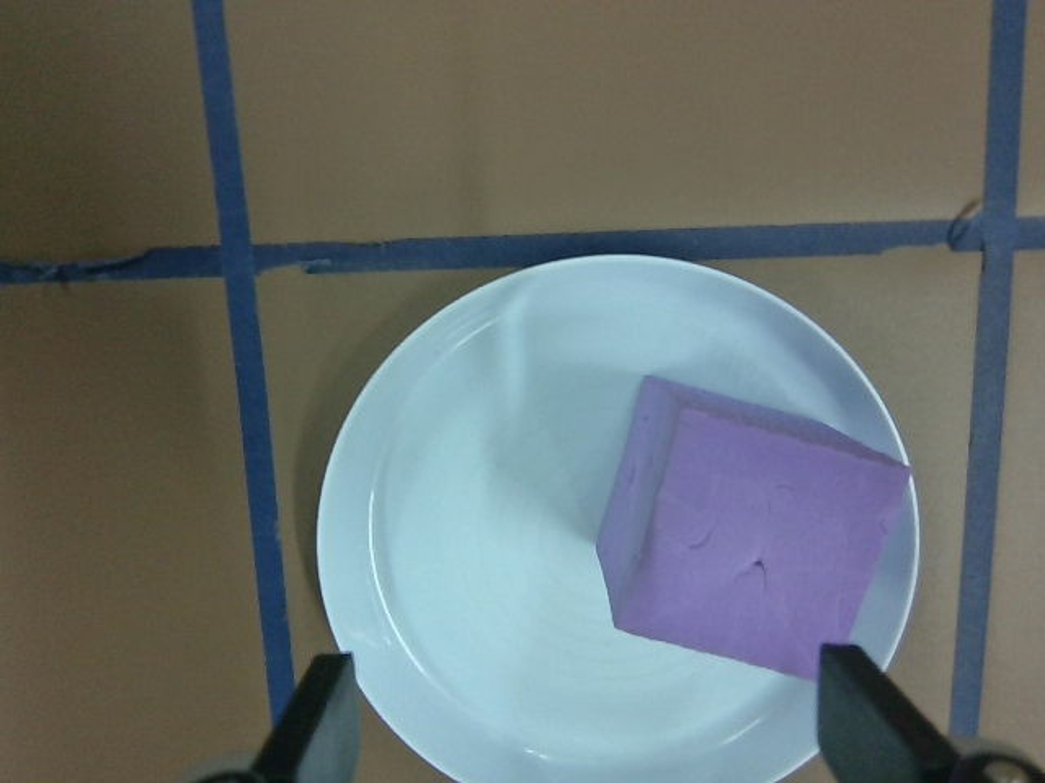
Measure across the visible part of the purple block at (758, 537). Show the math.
Physical size ≈ 7.8 cm
Opposite edges: (611, 496), (876, 570)
Size in the image = √((876 − 611)² + (570 − 496)²) = 275 px
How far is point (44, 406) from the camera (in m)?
0.26
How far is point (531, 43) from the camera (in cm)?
23.2
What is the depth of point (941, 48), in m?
0.23
